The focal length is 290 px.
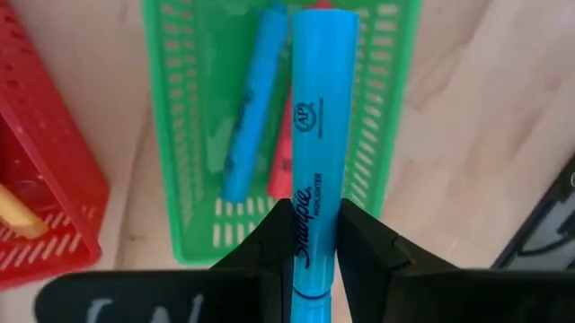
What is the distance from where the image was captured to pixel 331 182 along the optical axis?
0.289ft

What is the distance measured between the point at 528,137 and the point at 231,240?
249 millimetres

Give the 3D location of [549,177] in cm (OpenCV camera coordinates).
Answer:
(23.3, 1.2, 25.8)

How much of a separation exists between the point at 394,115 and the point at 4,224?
0.221 metres

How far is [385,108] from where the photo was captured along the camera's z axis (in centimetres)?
14.7

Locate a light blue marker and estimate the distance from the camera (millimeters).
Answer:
[314, 135], 83 millimeters

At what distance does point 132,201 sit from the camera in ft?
0.649

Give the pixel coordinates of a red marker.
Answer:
(283, 156)

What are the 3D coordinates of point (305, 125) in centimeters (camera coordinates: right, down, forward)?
(0.5, -1.1, 8.3)

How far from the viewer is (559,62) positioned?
214mm

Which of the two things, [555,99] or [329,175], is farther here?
[555,99]

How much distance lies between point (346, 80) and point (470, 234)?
0.852 ft

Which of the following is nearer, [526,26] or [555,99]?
[526,26]

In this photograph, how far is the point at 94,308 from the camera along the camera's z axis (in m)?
0.036

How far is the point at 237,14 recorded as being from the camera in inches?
6.43

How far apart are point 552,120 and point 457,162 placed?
8.5cm

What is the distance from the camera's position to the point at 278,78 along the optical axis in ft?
0.583

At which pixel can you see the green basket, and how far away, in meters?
[377,117], 0.154 meters

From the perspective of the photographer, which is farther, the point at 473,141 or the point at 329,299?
the point at 473,141

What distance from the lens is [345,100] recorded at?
0.082 meters
